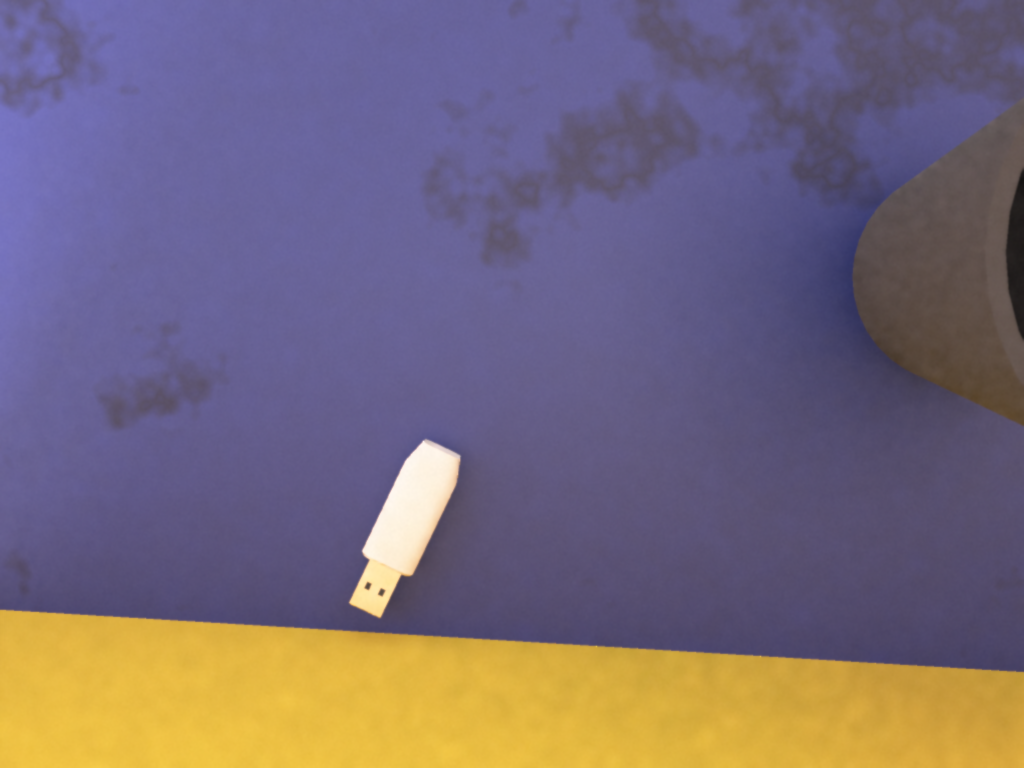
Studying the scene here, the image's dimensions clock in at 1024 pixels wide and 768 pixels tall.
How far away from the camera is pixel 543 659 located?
0.945 feet

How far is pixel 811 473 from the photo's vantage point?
0.301 m

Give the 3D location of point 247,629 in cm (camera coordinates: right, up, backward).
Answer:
(-6.3, -5.9, -29.9)

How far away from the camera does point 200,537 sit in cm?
30.2

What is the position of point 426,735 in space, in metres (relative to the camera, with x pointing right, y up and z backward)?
(-0.016, -0.065, -0.232)

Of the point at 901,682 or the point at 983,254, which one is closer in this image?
the point at 983,254

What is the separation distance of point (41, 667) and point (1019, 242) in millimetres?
238

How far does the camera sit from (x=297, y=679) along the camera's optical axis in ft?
0.857

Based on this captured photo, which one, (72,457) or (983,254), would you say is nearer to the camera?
(983,254)

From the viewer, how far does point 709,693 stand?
26.9 cm

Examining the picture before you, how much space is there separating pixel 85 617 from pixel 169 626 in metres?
0.022

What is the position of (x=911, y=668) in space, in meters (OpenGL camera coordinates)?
(0.096, -0.068, -0.300)

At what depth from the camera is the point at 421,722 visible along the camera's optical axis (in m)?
0.239

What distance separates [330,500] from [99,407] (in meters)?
0.060

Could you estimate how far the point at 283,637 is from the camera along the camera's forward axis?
0.293m

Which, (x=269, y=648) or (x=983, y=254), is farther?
(x=269, y=648)

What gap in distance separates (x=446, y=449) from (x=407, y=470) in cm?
1.3

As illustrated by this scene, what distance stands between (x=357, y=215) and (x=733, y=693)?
5.48 inches

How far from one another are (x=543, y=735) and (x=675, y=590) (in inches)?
3.00

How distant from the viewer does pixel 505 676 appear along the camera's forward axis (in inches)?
10.74

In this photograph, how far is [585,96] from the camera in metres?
0.296
